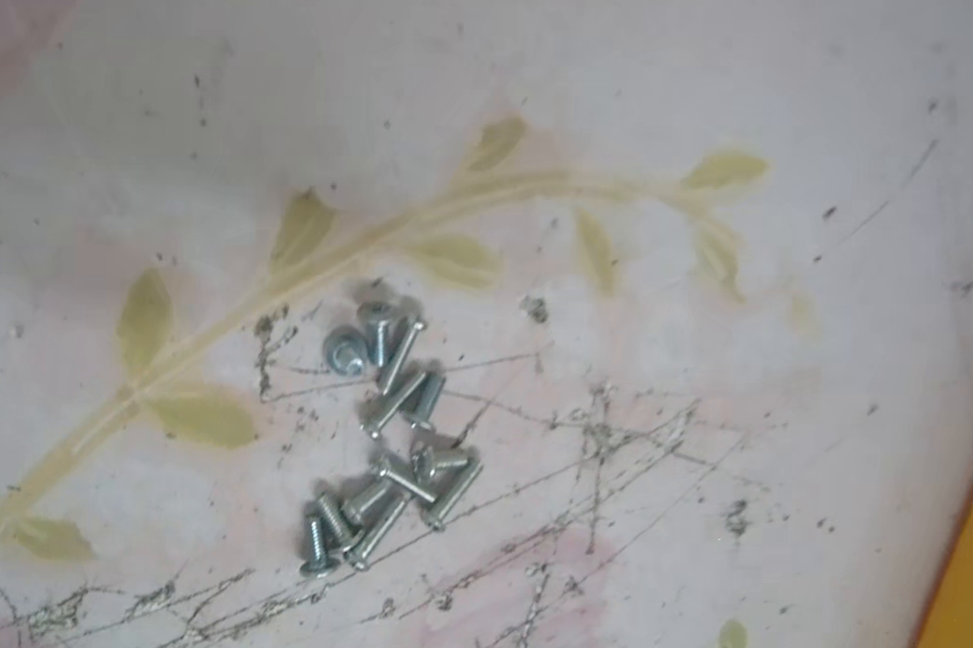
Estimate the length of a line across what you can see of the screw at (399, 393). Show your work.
Real size ≈ 2.2 cm
Edge pixels: (369, 434), (417, 371)
Size in the image = sqrt((417 - 369)^2 + (434 - 371)^2) = 79 px
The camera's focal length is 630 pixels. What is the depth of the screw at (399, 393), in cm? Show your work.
Distance = focal length * real size / size in the image = 630 * 2.2 / 79 = 17.5 cm
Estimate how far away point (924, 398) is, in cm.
23.3
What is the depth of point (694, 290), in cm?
19.7
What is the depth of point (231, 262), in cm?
16.1
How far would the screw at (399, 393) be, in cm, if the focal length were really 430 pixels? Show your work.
Distance = focal length * real size / size in the image = 430 * 2.2 / 79 = 12.0 cm
